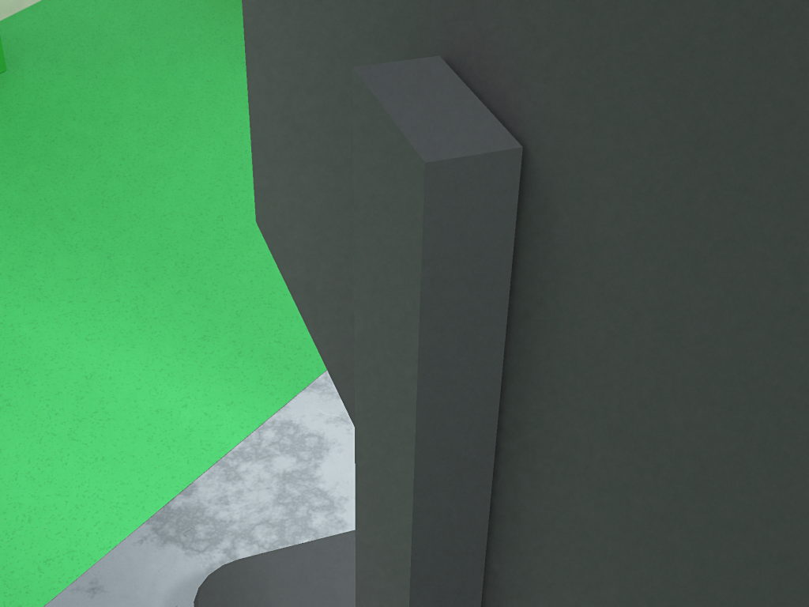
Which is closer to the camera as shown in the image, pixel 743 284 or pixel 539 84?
pixel 743 284

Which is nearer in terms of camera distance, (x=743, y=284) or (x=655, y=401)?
(x=743, y=284)

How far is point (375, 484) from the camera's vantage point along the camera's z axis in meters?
0.376

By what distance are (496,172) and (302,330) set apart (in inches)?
57.49

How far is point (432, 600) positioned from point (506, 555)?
1.32 inches

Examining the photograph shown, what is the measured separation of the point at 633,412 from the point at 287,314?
1.523 metres

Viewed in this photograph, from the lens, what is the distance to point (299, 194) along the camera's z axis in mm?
523

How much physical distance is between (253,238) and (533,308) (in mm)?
1662

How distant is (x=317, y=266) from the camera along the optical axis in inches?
20.30

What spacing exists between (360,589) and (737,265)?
261mm

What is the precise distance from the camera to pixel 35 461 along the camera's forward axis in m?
1.493

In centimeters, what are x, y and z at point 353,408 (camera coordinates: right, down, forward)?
(-2.2, 4.5, 50.1)

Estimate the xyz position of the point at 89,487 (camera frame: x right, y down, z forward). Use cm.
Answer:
(-39.5, 23.0, 145.8)

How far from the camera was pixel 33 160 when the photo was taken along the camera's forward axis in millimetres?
2125

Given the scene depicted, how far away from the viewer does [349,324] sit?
1.576 feet

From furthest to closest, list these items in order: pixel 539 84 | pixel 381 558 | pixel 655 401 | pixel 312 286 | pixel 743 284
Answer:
pixel 312 286, pixel 381 558, pixel 539 84, pixel 655 401, pixel 743 284

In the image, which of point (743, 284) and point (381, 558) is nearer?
point (743, 284)

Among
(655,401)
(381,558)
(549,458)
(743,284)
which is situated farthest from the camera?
(381,558)

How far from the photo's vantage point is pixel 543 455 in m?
0.306

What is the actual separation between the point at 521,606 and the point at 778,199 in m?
0.190

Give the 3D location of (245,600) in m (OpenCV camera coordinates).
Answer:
(-0.069, 0.129, 0.505)

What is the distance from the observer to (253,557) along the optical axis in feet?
1.723

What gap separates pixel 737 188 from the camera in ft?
0.656
